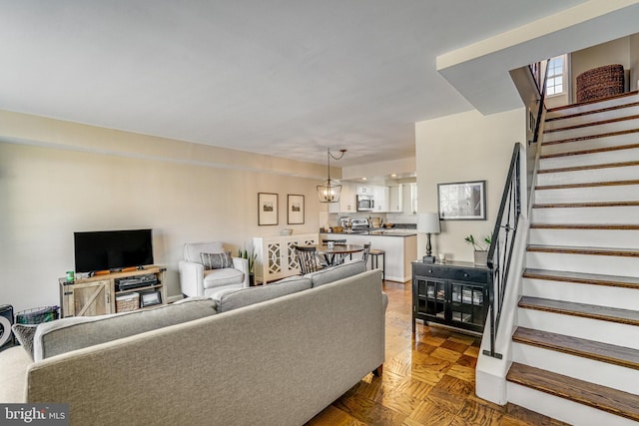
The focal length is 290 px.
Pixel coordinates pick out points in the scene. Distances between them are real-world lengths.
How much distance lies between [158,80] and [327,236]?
194 inches

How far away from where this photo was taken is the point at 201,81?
8.14ft

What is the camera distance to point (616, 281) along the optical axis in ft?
6.77

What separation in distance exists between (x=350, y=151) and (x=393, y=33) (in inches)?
132

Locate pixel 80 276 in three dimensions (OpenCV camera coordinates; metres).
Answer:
(-2.94, 0.79, 3.55)

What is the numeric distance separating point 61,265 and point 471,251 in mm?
4944

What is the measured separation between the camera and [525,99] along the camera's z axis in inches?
112

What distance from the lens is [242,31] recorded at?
5.90 feet

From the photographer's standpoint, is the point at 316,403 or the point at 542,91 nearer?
the point at 316,403

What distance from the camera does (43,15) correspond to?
1628 mm

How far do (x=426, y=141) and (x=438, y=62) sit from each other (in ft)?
5.14

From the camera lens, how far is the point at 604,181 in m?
2.76

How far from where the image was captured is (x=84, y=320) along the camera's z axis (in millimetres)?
1167

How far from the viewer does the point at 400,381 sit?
2.28m

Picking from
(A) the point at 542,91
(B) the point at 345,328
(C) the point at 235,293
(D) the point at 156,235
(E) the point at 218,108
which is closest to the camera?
(C) the point at 235,293

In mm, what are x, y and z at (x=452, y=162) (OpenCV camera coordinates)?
(1563, -597, 3383)

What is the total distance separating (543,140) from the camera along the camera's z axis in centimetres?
364

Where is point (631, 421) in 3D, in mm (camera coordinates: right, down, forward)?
(1694, 1133, 1566)

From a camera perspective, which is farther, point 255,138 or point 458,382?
point 255,138

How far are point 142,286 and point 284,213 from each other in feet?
10.0

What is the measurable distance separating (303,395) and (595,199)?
3105 mm

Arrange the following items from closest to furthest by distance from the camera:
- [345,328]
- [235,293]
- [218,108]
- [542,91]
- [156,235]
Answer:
[235,293] < [345,328] < [218,108] < [542,91] < [156,235]
